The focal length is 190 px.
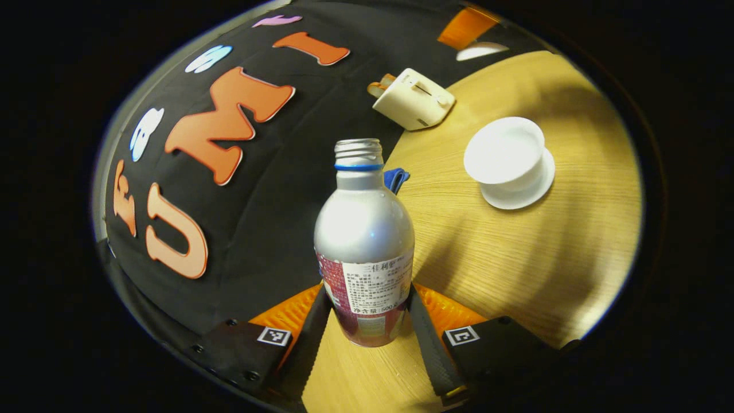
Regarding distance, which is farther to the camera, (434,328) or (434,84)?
(434,84)

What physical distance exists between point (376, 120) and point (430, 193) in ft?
1.21

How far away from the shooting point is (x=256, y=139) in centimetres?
38.9

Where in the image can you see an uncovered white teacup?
(504,151)

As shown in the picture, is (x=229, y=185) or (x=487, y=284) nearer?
(x=487, y=284)

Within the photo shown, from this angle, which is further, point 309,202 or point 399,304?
point 309,202

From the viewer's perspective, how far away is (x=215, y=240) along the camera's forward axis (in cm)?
37.0

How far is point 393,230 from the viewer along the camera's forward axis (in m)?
0.09

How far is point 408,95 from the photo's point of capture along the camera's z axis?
33.6 cm

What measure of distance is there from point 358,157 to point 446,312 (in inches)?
4.46

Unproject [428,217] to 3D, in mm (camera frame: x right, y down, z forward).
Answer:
(92, 13, 259)

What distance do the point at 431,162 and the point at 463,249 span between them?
0.22 m

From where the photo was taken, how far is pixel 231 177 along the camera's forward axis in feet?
1.23

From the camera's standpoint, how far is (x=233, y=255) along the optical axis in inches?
15.64

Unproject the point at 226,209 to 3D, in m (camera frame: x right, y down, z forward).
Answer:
(-0.361, 0.001, 0.379)

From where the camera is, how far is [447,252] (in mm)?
189

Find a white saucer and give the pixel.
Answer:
[530,193]

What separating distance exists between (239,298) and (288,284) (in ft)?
0.61

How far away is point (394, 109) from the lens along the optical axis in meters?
0.40
